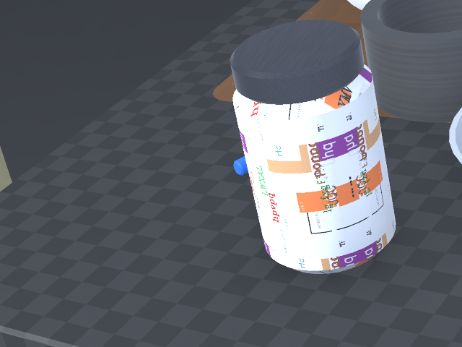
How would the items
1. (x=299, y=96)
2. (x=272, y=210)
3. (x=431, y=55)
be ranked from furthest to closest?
(x=431, y=55) → (x=272, y=210) → (x=299, y=96)

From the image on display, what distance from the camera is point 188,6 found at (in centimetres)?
264.0

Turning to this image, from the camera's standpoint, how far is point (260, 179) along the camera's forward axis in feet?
1.74

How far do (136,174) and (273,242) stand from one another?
0.474 feet

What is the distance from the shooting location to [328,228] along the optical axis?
52.8 cm

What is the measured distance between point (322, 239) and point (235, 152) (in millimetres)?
147

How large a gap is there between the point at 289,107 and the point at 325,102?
0.050 ft

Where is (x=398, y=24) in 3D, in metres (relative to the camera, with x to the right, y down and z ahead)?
(0.097, -0.086, 0.700)

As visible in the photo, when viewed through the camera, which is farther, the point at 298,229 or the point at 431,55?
the point at 431,55

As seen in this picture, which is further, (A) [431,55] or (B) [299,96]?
(A) [431,55]

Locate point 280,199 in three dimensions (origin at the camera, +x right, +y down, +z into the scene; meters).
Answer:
(0.022, 0.011, 0.527)

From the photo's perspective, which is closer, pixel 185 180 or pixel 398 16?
pixel 185 180

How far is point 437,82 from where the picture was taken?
0.64 metres

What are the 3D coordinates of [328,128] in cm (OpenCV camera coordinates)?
(4.1, -1.9, 50.6)

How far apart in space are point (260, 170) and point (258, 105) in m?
0.03

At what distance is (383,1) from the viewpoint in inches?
27.05

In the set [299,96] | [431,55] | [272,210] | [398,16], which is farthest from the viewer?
[398,16]

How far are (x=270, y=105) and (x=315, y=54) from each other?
0.03 metres

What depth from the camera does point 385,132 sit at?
653 mm

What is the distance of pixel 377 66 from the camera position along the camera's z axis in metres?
0.66

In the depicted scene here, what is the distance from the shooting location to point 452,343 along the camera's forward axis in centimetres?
48.6

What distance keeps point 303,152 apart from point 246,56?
0.161 ft

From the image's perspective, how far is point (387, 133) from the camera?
0.65 metres
